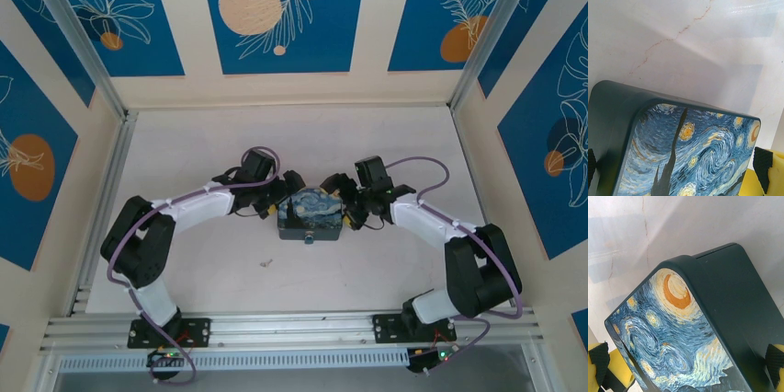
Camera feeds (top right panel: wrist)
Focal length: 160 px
Projected onto the approach axis, the distance from the fingertips to the tin at [682, 151] comes to 0.8 cm.
To be in line with the tin at [682, 151], the fingertips should slide 0.6 cm right.
